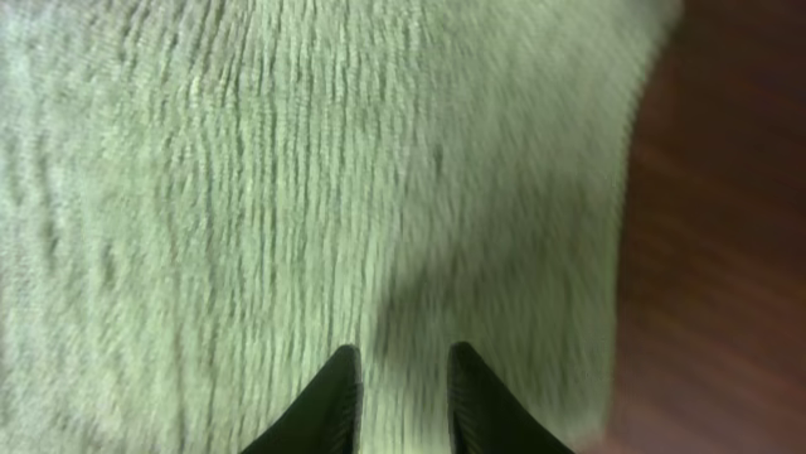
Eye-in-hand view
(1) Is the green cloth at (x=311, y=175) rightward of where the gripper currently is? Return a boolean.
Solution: False
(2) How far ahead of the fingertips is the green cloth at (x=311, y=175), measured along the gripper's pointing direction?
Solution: 0.031 metres
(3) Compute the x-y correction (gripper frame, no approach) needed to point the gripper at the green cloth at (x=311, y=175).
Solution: 0.023 metres to the left, 0.038 metres up
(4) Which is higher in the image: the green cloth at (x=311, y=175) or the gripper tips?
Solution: The green cloth at (x=311, y=175)
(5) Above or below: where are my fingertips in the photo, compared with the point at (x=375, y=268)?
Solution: Below
